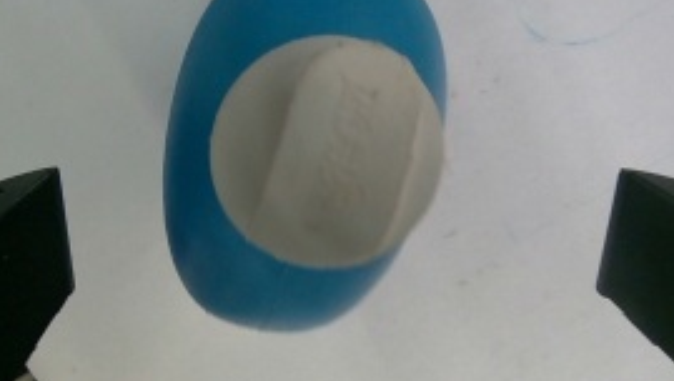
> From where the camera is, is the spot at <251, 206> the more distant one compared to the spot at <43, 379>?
No.
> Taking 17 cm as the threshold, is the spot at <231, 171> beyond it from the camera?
No.
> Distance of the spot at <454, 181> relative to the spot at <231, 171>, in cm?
22.0
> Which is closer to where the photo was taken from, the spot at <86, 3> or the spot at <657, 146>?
spot at <86, 3>
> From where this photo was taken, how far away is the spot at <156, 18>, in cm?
23.9
